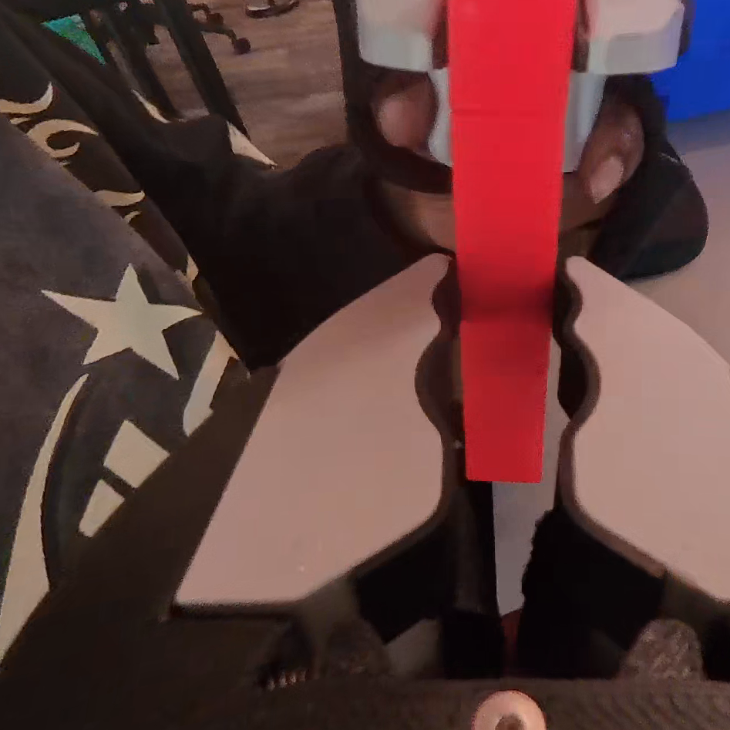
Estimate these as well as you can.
[request] how much further back is point (x=181, y=244) compared to point (x=173, y=674)
Measure in centimeters. Leave out the unit.
[reply] 29
[request] How far away from the viewer does point (x=684, y=586) sit in centimeters? Leave out the unit.
[reply] 6
[request] Give the depth of point (x=430, y=405) relative to the camera. Measure in centimeters. Leave out the unit.
[reply] 9
[request] i need the depth for point (x=407, y=28)
Measure in centimeters. Leave out the unit.
[reply] 10
[request] i need the depth for point (x=552, y=577)
Measure in centimeters. Leave out the unit.
[reply] 24
[request] Estimate how far from the lens point (x=385, y=415) is. Measure in centimeters. Leave out the unit.
[reply] 9
